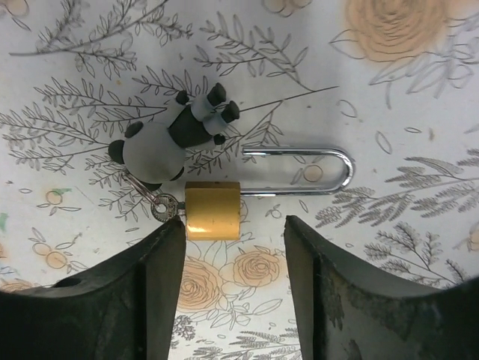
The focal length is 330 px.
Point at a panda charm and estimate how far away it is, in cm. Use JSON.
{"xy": [150, 150], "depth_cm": 13.5}
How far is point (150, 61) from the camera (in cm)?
13.6
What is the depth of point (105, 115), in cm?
14.6
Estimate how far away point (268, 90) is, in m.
0.140
